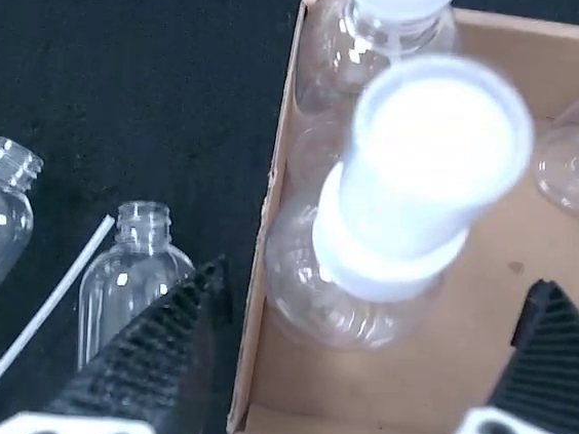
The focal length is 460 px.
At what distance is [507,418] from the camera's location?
0.249ft

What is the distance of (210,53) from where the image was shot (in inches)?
9.40

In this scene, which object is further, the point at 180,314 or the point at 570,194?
the point at 570,194

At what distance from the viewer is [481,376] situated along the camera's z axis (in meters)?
0.198

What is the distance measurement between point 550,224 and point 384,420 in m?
0.115

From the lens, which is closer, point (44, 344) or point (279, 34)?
point (44, 344)

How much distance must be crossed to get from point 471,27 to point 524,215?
0.087 metres

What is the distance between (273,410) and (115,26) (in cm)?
20.6

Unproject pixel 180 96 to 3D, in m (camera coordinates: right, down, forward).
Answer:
(-0.055, -0.060, 0.232)

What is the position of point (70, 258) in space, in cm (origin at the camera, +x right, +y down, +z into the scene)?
(-10.0, 1.9, 21.0)

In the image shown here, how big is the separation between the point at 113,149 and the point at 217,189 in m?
0.056

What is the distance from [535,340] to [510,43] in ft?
0.498

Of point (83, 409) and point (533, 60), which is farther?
point (533, 60)

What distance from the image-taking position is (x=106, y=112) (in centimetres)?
23.0

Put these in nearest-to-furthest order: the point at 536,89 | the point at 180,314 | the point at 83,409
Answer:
the point at 83,409 → the point at 180,314 → the point at 536,89

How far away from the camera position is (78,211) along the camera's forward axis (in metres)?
0.216

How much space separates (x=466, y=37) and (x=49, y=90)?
0.659 feet

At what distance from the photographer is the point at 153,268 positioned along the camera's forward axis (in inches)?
7.16

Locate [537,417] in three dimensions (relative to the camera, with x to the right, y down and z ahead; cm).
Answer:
(4.1, 3.3, 7.8)

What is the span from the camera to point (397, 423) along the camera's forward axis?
193 mm

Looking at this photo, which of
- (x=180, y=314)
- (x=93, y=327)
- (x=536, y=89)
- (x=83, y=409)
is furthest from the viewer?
(x=536, y=89)

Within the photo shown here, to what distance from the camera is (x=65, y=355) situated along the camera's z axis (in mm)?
198

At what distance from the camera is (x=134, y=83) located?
0.234 metres
